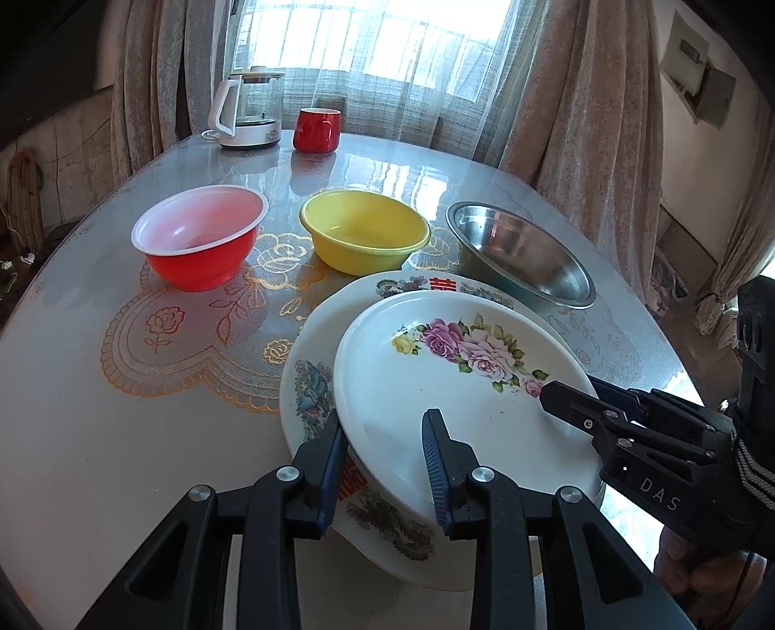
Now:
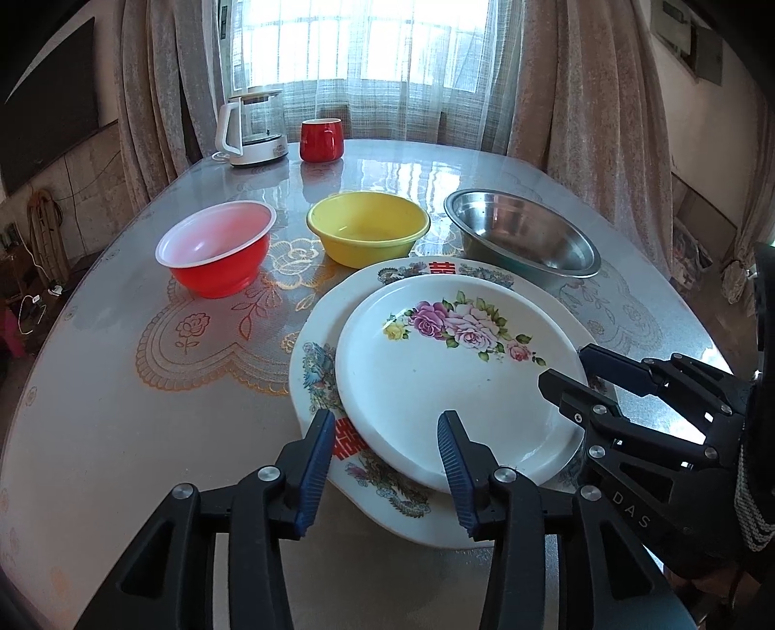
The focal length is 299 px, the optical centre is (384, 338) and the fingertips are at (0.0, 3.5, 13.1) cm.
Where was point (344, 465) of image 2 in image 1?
[344, 506]
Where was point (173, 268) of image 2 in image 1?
[149, 255]
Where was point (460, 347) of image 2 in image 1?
[473, 374]
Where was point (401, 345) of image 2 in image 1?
[411, 360]
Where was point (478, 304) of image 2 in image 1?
[495, 331]
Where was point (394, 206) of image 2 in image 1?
[392, 211]
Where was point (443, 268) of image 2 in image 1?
[444, 285]
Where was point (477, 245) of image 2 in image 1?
[476, 262]
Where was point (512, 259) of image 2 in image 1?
[510, 281]
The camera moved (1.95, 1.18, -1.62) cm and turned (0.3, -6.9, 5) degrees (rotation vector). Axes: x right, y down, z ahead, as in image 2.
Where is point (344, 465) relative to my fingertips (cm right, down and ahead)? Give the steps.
Same point in image 1: (344, 506)
Lens distortion: large, but it has little effect on this depth
Corrected for the turn = (344, 506) rotated by (-0.3, 6.9, -5) degrees = (395, 508)
Shift in x = 395 - 344 = 51 px
Pixels from centre = 395 - 384 = 11 px
Depth = (focal length · move right - pixels from centre · move ahead) / shift = (299 · 1.95 - 11 · (-1.62)) / 51 = (583.05 - (-17.82)) / 51 = 600.87 / 51 = 11.8 cm
Right of the camera ≈ -1.7 cm
Down from the camera ≈ 5.4 cm
Offset = (right, down, depth) - fingertips = (-1.7, 5.4, 11.8) - (0.0, 3.5, 13.1) = (-1.7, 1.9, -1.3) cm
Between the fingers? maybe
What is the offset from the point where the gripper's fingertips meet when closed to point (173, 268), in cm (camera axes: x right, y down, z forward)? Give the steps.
Same point in image 1: (149, 255)
Lens distortion: too large to triangulate
Depth by eye ≈ 18.4 cm
Right of the camera ≈ -16.4 cm
Down from the camera ≈ -5.4 cm
Offset = (right, down, depth) - fingertips = (-16.4, -5.4, 18.4) - (0.0, 3.5, 13.1) = (-16.4, -8.9, 5.3) cm
Between the fingers? no
